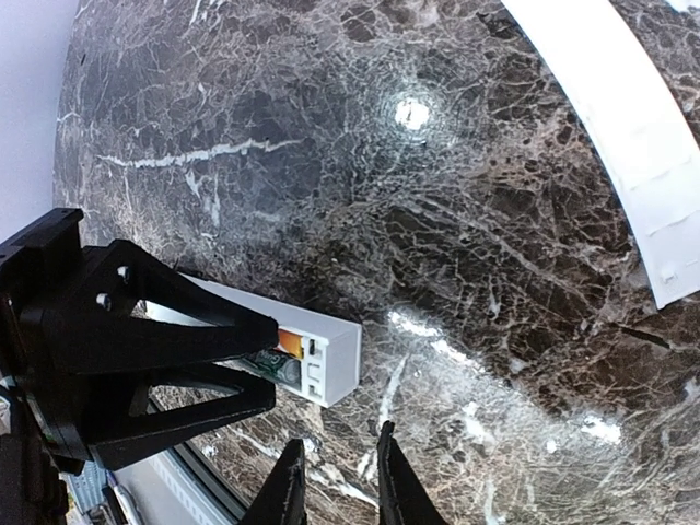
Along the direction of approach, how far does the green battery located at (278, 365) lie ahead of the tips?
(A) 0.049 metres (B) 0.082 metres

A

